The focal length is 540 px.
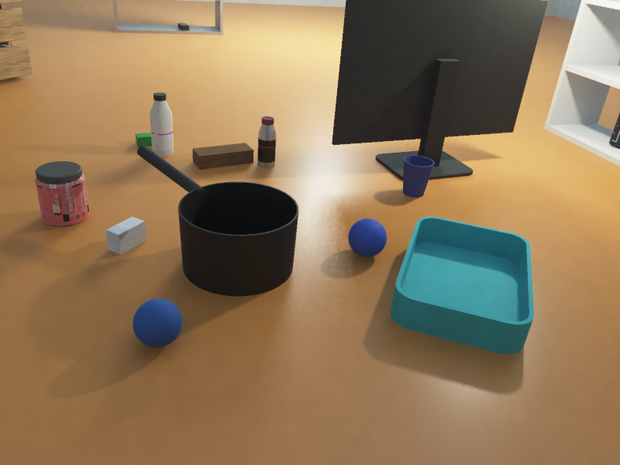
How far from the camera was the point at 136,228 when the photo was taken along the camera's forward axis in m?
0.98

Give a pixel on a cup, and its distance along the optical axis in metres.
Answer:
[416, 175], 1.237 metres

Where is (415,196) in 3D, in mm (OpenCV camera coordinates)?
(245, -84, 1270)

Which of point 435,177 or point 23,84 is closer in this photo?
point 435,177

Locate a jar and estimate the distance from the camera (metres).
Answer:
(62, 193), 0.998 metres

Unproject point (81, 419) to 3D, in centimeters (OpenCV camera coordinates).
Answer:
(-27.2, 22.3, 64.8)

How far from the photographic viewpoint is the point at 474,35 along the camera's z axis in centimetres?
131.1

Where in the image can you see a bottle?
[266, 143]

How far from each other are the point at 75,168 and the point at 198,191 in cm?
25.6

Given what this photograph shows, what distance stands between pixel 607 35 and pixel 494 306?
1.26 meters

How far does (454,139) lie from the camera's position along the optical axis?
5.453 ft

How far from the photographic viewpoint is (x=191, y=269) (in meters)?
0.89

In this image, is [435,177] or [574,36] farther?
[574,36]

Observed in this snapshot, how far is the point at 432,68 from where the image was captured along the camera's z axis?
1312mm

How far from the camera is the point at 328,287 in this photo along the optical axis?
0.93 m

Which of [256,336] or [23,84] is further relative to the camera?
[23,84]

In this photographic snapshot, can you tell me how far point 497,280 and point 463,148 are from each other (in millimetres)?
714

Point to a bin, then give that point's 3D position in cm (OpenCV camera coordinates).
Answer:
(466, 283), at (27.6, 9.0, 96.4)

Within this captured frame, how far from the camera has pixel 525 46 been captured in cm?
138.4

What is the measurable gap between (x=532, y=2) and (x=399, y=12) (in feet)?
1.22

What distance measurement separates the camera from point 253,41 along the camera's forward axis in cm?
280.4
